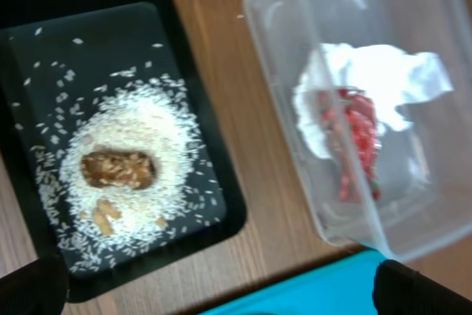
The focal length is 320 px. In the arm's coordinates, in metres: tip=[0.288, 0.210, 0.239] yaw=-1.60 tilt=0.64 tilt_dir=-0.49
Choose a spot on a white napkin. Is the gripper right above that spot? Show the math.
White napkin: pixel (403, 78)
Where the gripper would land: (146, 216)
Error right in the image ≈ 0.294 m
Error up in the image ≈ 0.163 m
Image right, in the arm's axes = (cos(yaw), sin(yaw)) = (cos(-1.60), sin(-1.60)) = (-0.029, -1.000)
Image up, in the arm's axes = (-sin(yaw), cos(yaw)) = (1.000, -0.029)
Move = error right × image right + error up × image up = 0.294 × (-0.029, -1.000) + 0.163 × (1.000, -0.029) = (0.154, -0.299) m
New position = tip + move = (0.288, 0.210) + (0.154, -0.299) = (0.442, -0.089) m
Distance to move = √(0.154² + (-0.299)²) = 0.336 m
Lined up (within 0.02 m)? 0.336 ≥ 0.02, so no
